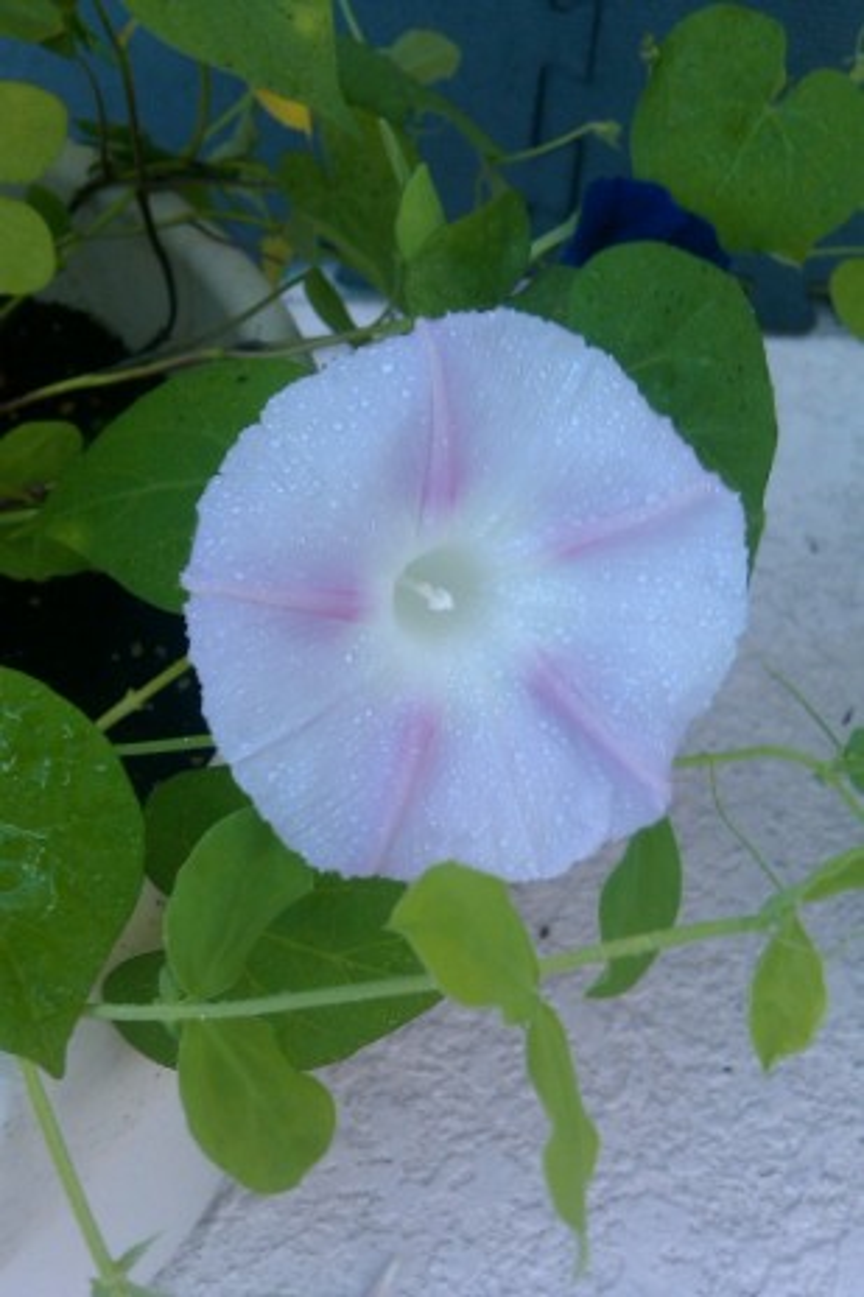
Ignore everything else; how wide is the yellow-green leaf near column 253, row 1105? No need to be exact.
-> 2 cm.
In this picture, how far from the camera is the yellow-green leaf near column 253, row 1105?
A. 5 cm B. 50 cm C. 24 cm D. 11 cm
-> B.
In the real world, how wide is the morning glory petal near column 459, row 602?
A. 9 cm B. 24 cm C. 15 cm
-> A.
